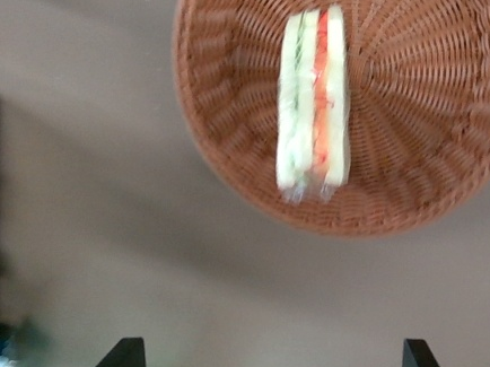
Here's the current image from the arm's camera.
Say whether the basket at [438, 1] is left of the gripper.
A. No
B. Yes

A. No

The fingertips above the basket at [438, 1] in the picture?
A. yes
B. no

B. no

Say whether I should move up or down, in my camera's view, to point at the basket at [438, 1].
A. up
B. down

A. up

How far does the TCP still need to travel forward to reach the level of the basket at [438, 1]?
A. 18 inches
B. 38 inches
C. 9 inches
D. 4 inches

C. 9 inches

